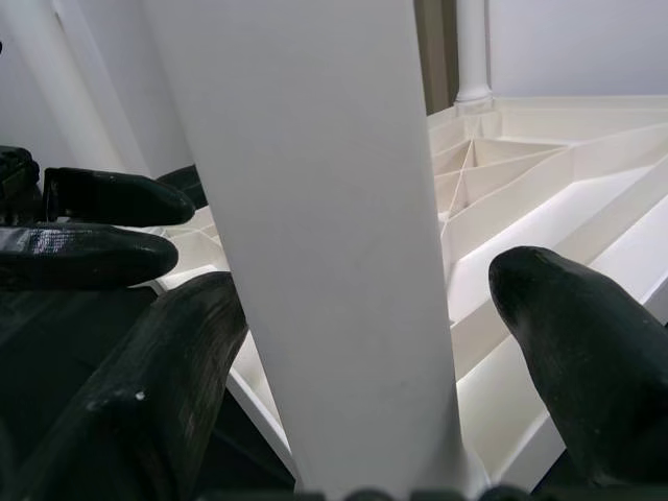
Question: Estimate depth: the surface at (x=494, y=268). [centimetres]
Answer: 10.2 centimetres from the camera.

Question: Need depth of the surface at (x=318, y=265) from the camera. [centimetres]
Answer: I'd say 7.2 centimetres.

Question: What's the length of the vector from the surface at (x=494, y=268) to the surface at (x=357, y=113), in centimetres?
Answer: approx 5.7 centimetres

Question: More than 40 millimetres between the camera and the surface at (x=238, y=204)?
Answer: Yes.

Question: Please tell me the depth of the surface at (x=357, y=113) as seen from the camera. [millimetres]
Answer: Approximately 65 millimetres.

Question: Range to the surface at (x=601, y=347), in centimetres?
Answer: Roughly 6.4 centimetres from the viewpoint.

